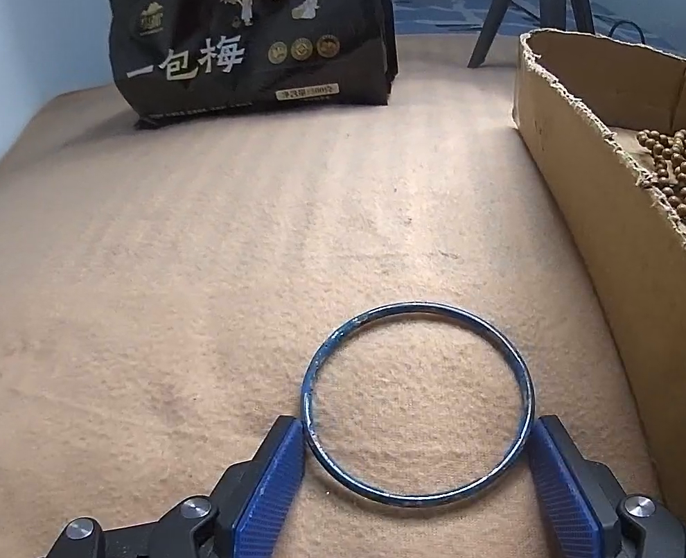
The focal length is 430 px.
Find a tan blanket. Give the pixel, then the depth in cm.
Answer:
(163, 281), 18.1 cm

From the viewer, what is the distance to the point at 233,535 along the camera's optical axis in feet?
0.227

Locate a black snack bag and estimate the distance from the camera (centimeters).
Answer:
(253,39), 27.7 centimeters

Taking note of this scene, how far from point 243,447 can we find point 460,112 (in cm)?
24.4

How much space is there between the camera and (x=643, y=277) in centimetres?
9.5

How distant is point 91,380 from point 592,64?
0.311 metres

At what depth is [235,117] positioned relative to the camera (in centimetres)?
30.6

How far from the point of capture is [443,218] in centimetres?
18.3

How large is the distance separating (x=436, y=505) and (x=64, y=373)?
15.7cm

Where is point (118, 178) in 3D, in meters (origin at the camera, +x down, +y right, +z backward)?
(-0.073, -0.163, -0.270)

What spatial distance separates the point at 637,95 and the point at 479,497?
0.869ft

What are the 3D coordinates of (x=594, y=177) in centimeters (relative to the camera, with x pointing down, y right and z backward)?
(-3.5, 8.1, -12.0)

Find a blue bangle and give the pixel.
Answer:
(416, 403)

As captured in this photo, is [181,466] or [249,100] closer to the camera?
[181,466]

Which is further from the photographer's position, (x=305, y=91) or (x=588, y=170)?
(x=305, y=91)

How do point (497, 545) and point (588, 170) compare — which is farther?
point (588, 170)

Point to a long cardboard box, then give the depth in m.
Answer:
(655, 337), 0.091 m

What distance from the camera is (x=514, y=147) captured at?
224 millimetres

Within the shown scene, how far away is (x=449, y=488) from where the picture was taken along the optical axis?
10.2cm

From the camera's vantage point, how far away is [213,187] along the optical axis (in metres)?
0.232

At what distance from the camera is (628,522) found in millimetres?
57
